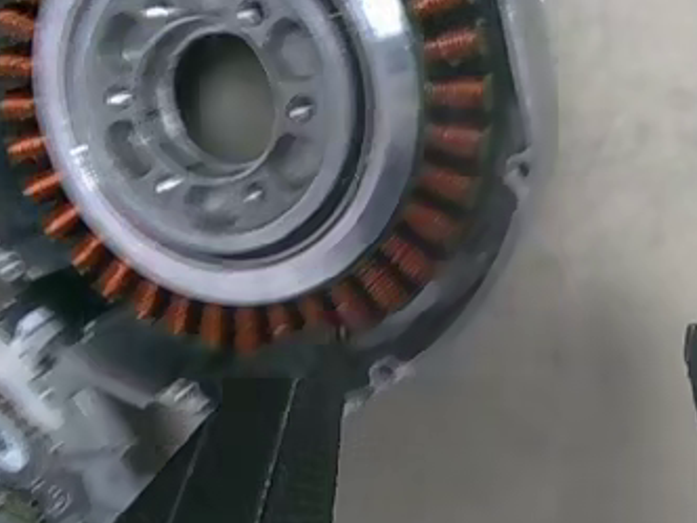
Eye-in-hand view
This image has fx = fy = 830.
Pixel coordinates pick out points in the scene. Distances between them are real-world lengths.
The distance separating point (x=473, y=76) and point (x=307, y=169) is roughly 1 in.
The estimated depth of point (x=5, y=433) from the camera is 6 in.
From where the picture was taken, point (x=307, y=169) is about 4 in away.
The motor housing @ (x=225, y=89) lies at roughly 5 in from the camera.
